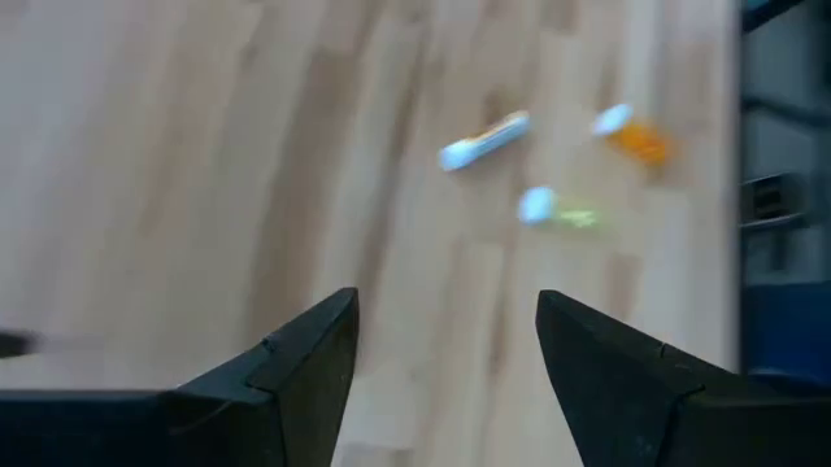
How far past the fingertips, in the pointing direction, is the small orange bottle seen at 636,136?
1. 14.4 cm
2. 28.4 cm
2
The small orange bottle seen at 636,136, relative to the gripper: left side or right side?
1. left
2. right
2
